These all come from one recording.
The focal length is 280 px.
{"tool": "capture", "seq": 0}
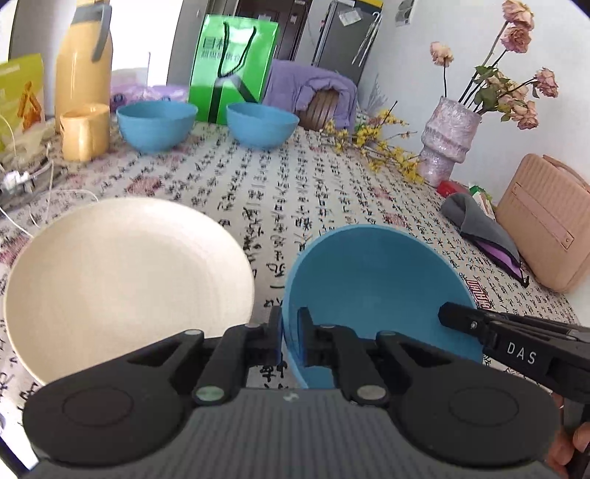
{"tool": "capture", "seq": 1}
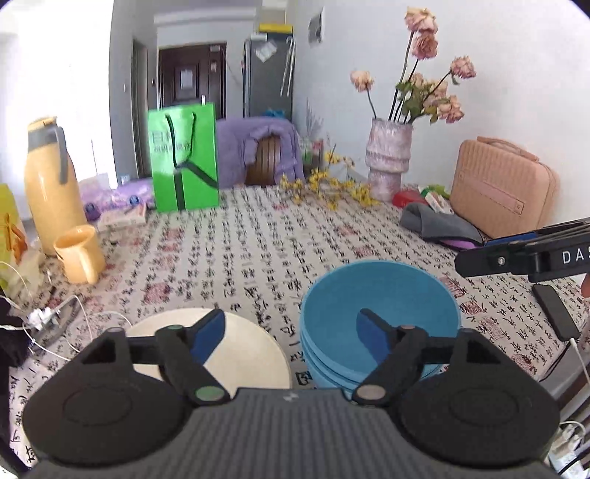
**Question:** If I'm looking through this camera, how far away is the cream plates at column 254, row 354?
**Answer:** 0.290 m

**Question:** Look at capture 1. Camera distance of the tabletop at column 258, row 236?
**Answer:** 0.569 m

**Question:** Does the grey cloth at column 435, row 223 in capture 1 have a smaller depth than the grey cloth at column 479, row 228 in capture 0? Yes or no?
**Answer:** no

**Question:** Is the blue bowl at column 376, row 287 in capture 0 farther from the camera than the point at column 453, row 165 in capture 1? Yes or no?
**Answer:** no

